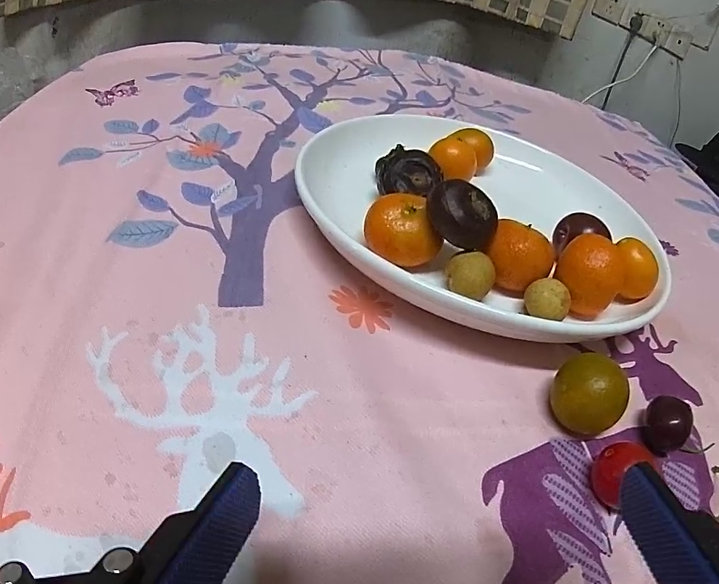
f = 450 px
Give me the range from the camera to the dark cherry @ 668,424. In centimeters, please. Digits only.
16.7
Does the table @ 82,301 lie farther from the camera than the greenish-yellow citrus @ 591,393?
Yep
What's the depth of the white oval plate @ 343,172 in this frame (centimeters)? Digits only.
30.8
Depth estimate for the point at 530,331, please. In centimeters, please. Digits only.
18.3
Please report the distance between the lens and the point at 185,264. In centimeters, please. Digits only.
22.8
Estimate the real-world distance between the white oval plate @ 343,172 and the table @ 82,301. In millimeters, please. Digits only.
191
